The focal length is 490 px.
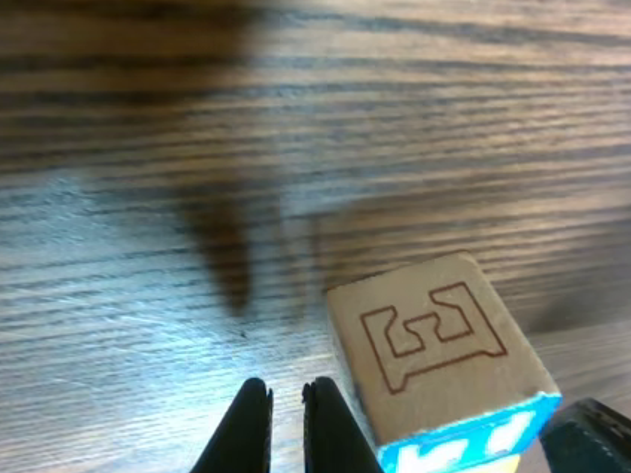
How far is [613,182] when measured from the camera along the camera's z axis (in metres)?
0.09

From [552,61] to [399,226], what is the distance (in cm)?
3.4

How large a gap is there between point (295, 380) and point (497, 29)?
0.288 feet

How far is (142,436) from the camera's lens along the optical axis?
120mm

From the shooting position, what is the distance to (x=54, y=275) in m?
0.07

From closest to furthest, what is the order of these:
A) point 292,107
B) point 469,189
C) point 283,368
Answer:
1. point 292,107
2. point 469,189
3. point 283,368

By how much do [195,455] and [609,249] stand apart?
0.12 metres

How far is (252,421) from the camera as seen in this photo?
0.243 ft

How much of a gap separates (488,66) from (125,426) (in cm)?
10.8

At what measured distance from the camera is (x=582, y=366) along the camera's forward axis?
0.17m

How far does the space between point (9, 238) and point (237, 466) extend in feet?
0.14

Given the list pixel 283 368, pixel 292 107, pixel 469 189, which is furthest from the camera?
pixel 283 368

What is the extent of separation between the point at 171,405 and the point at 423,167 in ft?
0.26

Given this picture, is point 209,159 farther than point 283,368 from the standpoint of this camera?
No

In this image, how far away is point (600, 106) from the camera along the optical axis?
77mm

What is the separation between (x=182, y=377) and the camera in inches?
4.08

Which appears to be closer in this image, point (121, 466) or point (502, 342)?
point (502, 342)

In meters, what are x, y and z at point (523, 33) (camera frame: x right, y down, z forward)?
(0.027, -0.026, 0.063)

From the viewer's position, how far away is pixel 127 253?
0.07m

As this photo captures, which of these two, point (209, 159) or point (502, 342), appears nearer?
point (209, 159)

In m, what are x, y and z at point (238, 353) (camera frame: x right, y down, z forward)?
(-0.016, 0.025, 0.103)

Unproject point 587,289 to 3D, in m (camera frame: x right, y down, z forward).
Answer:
(0.067, 0.013, 0.123)

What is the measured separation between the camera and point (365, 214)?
0.08 metres
